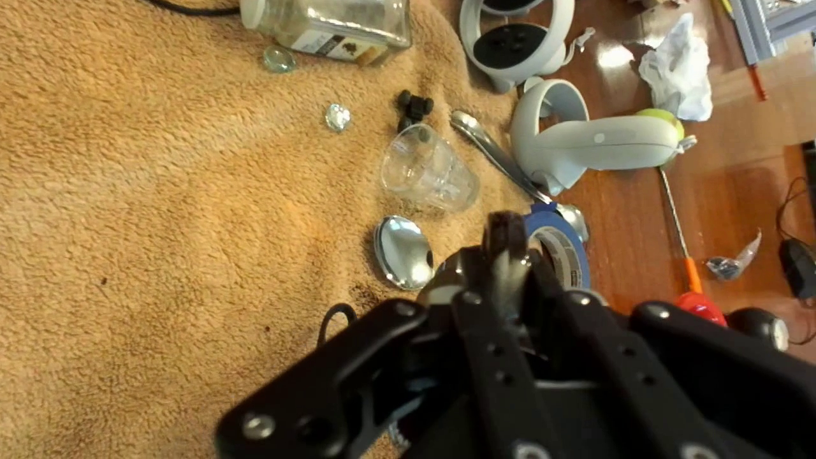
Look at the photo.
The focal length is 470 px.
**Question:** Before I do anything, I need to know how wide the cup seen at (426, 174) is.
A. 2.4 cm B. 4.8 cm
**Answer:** B. 4.8 cm

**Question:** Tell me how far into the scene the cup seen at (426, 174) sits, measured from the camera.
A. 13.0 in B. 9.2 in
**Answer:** A. 13.0 in

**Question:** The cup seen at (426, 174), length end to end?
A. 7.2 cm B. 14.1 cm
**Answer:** A. 7.2 cm

